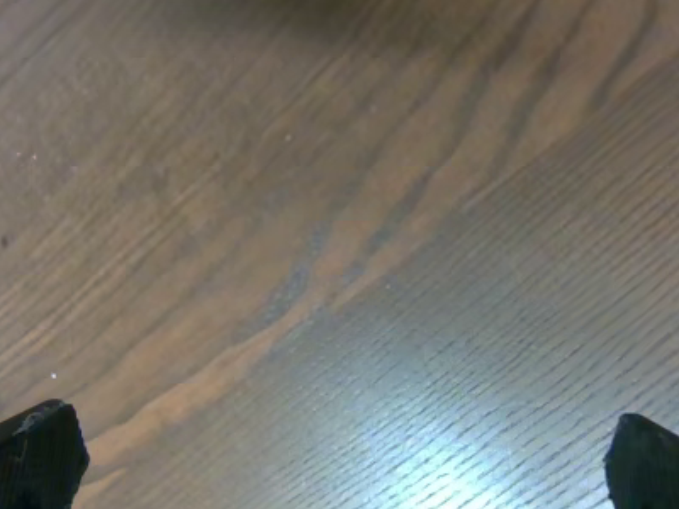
From the camera, how far is the surface at (552, 504)? I need it in cm.
~24.8 centimetres

Quick one: the surface at (618, 106) nearer the lens than the surface at (63, 138)? Yes or no?
yes

Work out how far the surface at (674, 397) is from the camera's viewpoint. I need it in cm.
~23.4 centimetres

From the camera, how far is the surface at (423, 343)? I need it in cm.
~25.1 centimetres

Can you measure the surface at (423, 343) to the surface at (618, 106)? I need it in cm.
~13.0 centimetres

Is the surface at (82, 178) at less than 20 centimetres from the camera? Yes or no?
no

distance camera the surface at (445, 260)
I need it in cm.
~24.5 centimetres

